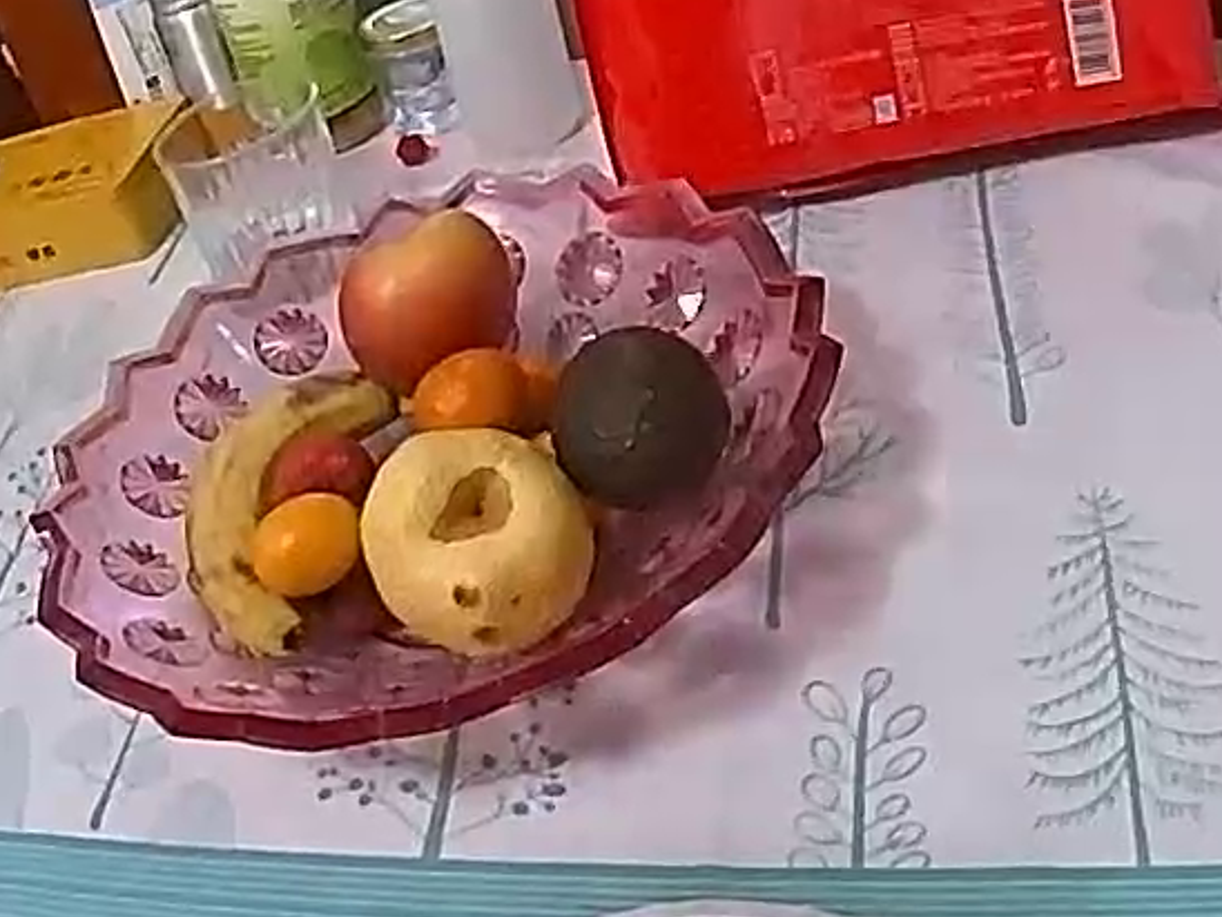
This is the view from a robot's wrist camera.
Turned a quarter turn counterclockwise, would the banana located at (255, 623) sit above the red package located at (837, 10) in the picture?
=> no
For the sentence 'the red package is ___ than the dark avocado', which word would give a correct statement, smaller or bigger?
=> bigger
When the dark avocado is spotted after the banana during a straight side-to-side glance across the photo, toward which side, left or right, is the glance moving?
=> right
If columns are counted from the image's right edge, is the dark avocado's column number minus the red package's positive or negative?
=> positive
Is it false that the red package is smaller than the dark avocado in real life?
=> yes
